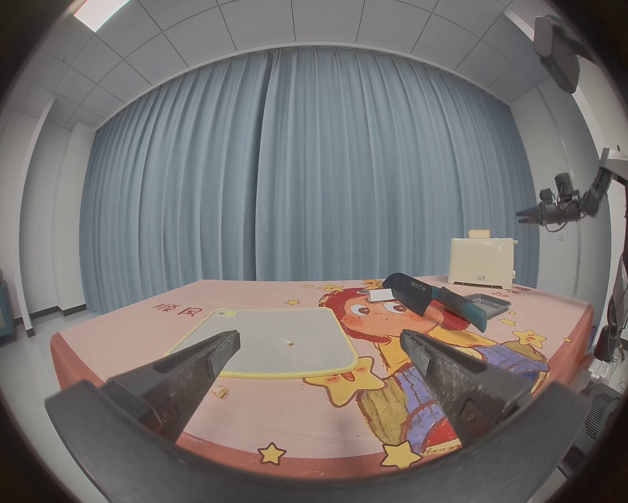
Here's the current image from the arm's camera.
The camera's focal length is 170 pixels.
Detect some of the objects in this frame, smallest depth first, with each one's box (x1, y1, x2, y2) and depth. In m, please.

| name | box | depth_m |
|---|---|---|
| white cutting board | [167, 307, 358, 379] | 0.229 |
| black cleaver knife | [383, 272, 487, 332] | 0.320 |

